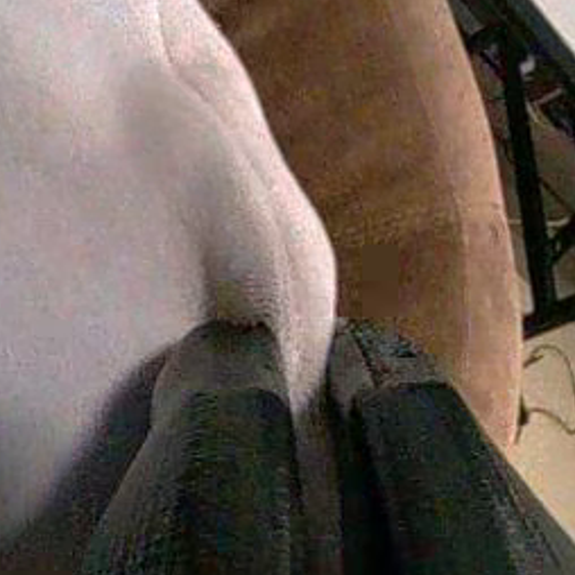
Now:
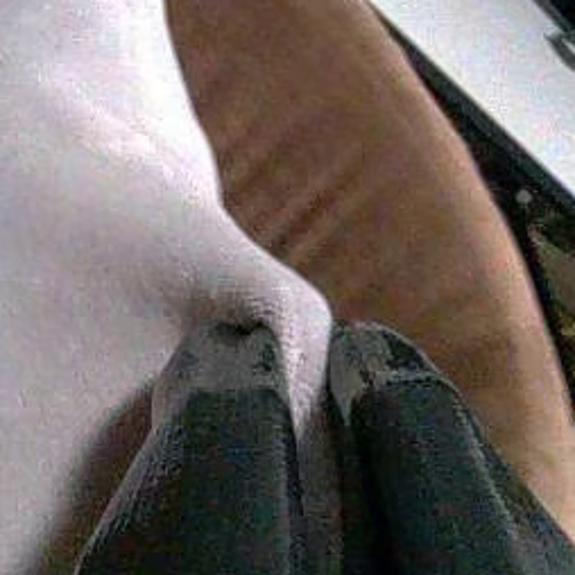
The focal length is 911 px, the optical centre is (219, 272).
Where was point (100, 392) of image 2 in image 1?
moved
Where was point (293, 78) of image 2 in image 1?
out of view
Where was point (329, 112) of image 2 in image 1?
out of view
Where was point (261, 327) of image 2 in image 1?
on the gripper
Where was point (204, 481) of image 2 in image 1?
on the gripper
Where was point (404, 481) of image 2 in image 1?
on the gripper
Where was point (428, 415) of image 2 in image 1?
on the gripper
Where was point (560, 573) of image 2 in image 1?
on the gripper
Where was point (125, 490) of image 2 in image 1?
on the gripper
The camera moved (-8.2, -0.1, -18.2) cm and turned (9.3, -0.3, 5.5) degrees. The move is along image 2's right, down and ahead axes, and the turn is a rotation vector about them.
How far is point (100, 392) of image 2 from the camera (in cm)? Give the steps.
Same point in image 1: it moved, so can't triangulate
Depth ≈ 10.4 cm
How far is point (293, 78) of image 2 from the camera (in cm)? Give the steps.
Same point in image 1: out of view, so can't triangulate
Depth ≈ 71.3 cm
